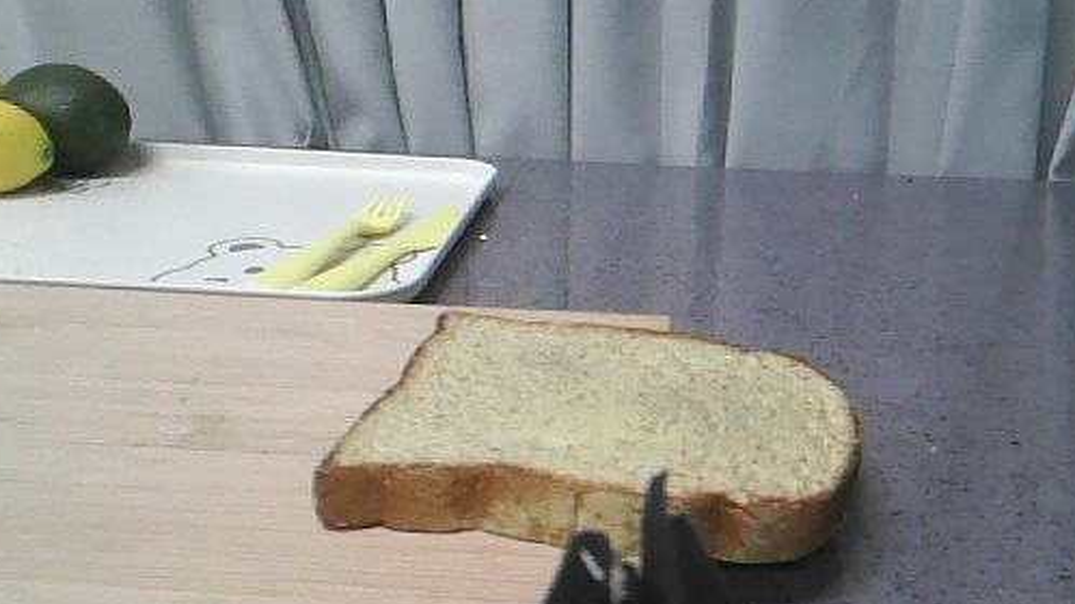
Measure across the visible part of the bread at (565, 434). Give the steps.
Real size ≈ 14.0 cm
Edges: (361, 416), (857, 461)
Apparent size = √((857 − 361)² + (461 − 416)²) = 498 px
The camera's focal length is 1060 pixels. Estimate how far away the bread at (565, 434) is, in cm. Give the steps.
Depth = focal length × real size / apparent size = 1060 × 14.0 / 498 = 29.8 cm
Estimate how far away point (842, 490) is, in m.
0.283
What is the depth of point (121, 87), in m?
0.775
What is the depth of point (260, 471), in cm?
30.8
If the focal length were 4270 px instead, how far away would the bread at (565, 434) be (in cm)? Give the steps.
Depth = focal length × real size / apparent size = 4270 × 14.0 / 498 = 120.0 cm
